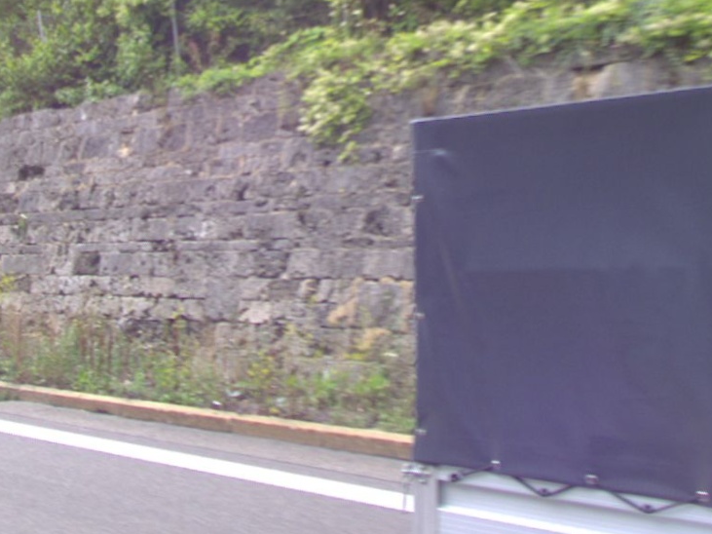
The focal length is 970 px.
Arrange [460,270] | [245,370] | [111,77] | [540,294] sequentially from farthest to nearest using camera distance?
[111,77] → [245,370] → [460,270] → [540,294]

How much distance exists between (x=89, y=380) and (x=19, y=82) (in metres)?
5.57

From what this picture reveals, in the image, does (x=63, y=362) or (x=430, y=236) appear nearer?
(x=430, y=236)

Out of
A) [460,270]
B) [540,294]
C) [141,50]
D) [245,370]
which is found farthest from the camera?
[141,50]

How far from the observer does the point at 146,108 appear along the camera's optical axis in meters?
10.9

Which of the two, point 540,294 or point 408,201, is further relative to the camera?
point 408,201

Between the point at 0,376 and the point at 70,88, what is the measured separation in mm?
4106

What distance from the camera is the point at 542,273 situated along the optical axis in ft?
9.21

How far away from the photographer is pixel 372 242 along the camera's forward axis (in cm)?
324

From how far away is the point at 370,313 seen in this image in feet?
10.6

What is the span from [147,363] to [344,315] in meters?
6.79

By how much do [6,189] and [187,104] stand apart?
3.32 meters

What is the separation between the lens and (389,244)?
10.4ft

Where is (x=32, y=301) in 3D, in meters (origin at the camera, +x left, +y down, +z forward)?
(3.79, 0.40, 11.14)

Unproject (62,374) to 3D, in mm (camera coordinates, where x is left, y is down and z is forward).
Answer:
(2945, 1048, 9571)

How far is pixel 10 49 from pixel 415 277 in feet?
40.9

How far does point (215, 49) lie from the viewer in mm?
13109

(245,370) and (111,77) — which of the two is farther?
(111,77)

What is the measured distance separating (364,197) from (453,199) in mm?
360

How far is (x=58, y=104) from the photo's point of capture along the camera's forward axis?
13.2m

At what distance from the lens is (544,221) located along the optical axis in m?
2.84

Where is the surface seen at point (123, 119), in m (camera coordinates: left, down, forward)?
(2.70, -1.66, 11.06)

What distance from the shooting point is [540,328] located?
2.83m
